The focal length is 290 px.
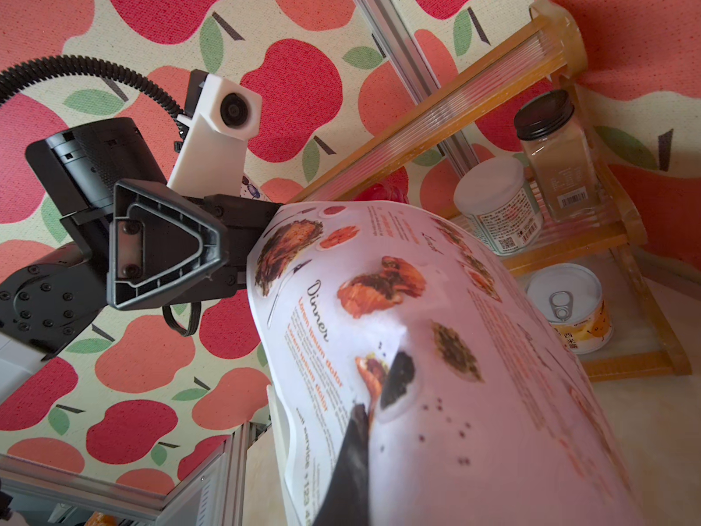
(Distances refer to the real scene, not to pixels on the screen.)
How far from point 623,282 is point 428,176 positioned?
0.359 meters

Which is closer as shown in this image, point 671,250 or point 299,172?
point 671,250

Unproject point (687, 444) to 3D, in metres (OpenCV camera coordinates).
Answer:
(0.295, 0.149, 0.247)

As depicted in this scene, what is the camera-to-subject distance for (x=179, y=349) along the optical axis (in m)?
0.610

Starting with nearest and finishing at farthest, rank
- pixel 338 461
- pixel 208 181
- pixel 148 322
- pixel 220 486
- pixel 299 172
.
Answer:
pixel 338 461
pixel 208 181
pixel 299 172
pixel 148 322
pixel 220 486

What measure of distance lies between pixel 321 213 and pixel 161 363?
2.013ft

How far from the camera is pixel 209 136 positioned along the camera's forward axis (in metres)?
0.172

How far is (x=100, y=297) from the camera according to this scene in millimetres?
215

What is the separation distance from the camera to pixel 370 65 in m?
0.483

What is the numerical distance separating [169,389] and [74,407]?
16.3cm

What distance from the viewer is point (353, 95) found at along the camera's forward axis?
0.494 meters

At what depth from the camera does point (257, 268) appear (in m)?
0.166

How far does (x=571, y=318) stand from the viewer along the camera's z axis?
0.298 metres

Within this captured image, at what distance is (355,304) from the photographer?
10.3cm

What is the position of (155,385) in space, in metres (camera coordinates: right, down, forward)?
(-0.399, 0.235, 0.633)

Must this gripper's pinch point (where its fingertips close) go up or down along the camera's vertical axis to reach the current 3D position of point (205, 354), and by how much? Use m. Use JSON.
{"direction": "down", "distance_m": 0.127}

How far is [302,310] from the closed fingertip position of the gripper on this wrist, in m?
0.046

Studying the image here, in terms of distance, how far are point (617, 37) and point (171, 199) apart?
0.352m

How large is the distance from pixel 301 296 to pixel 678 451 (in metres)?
0.361

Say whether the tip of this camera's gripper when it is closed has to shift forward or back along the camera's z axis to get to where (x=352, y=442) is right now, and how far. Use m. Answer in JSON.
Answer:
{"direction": "back", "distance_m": 0.020}

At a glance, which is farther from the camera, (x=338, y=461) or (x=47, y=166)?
(x=47, y=166)

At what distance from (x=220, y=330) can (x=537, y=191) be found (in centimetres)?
59.0

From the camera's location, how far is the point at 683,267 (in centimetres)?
32.2

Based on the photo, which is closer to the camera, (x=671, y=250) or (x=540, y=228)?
(x=540, y=228)

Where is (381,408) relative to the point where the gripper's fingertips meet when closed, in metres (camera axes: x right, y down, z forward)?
(0.003, -0.011, -0.016)

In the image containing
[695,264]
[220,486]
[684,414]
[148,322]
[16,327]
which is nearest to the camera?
[16,327]

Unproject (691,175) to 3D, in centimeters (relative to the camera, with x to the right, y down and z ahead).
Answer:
(31.6, -7.5, 25.3)
